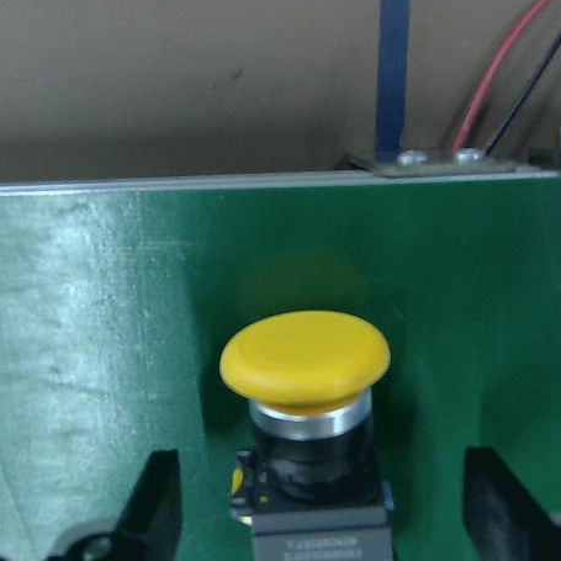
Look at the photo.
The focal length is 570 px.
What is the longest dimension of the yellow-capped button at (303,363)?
Roughly 41 millimeters.

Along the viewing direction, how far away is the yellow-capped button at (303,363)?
Roughly 133 millimeters.

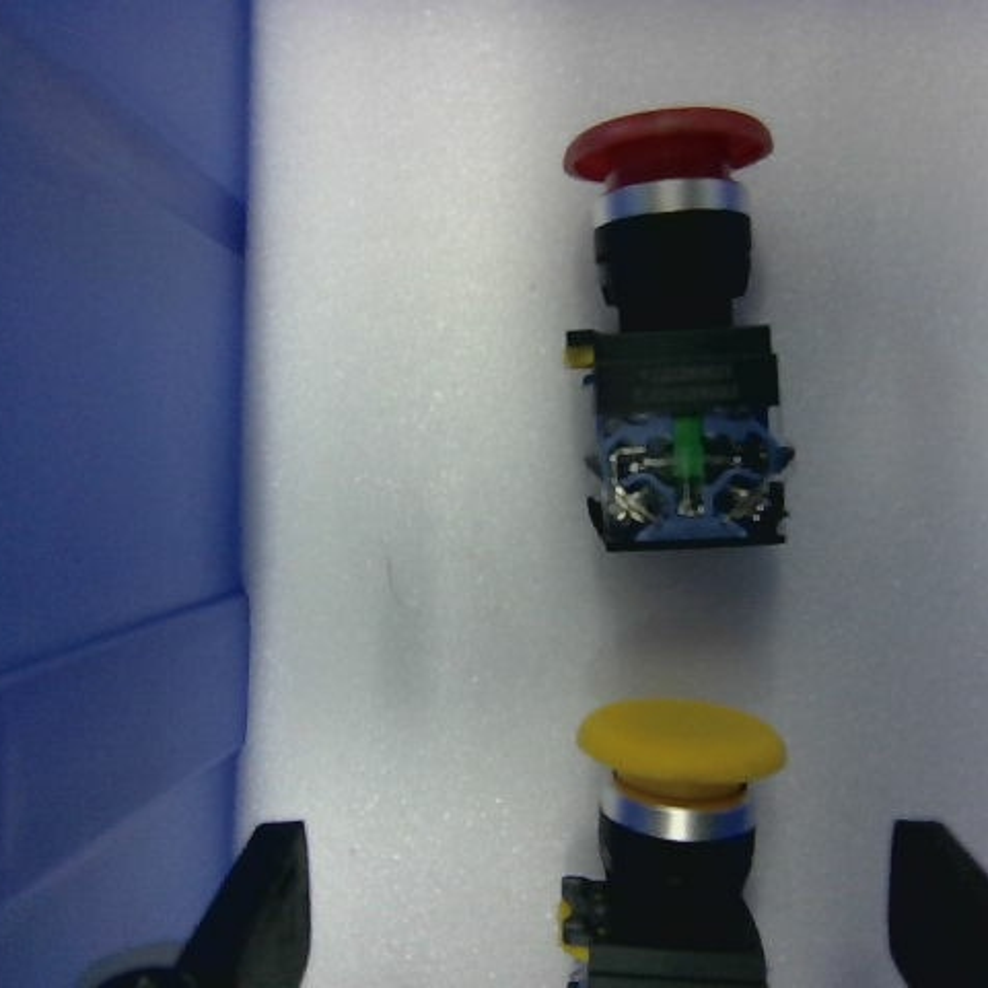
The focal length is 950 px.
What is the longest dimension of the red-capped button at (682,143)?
Roughly 36 millimeters.

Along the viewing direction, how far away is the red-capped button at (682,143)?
Roughly 166 millimeters.

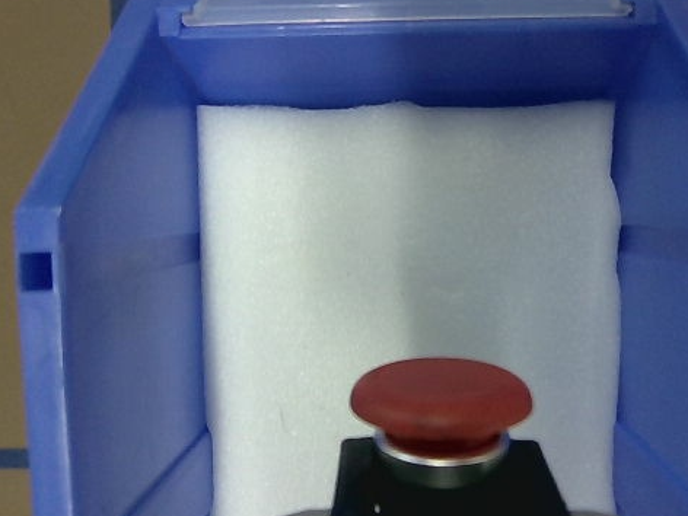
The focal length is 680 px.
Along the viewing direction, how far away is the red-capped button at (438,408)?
Roughly 132 millimeters.

